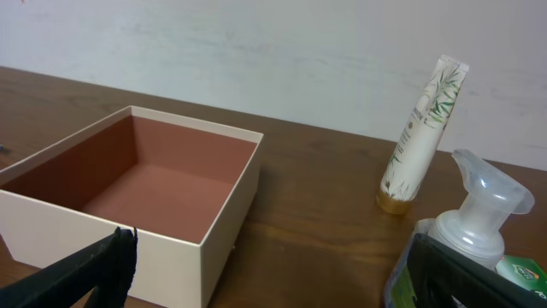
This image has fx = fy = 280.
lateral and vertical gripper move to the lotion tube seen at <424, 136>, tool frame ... 18 centimetres to the right, then 4 centimetres down.
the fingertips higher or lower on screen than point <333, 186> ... Lower.
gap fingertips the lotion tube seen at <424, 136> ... 29 centimetres.
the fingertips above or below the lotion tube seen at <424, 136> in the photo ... Below.
